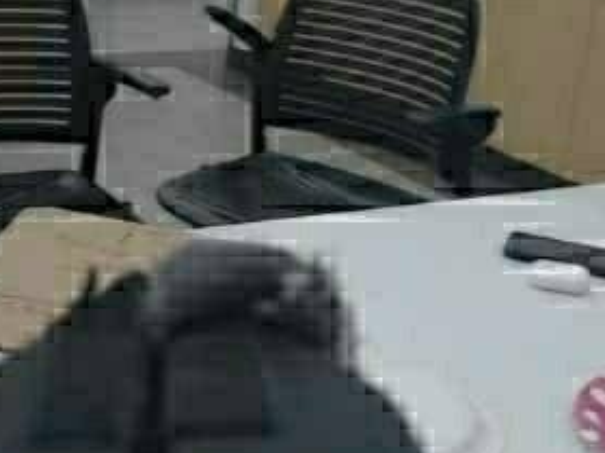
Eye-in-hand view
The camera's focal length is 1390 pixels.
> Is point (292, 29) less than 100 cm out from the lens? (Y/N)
N
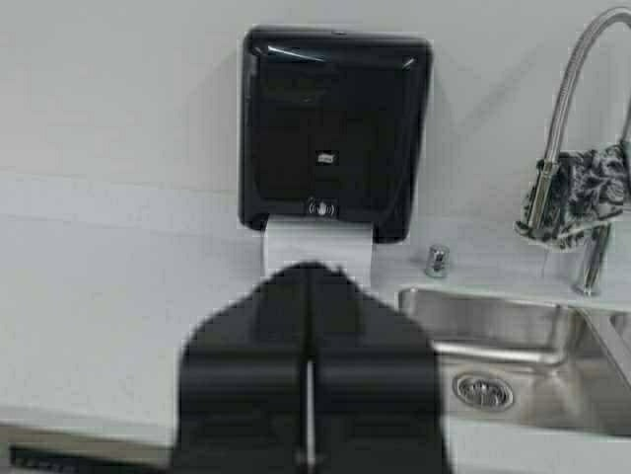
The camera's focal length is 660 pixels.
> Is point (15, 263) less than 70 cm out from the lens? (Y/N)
N
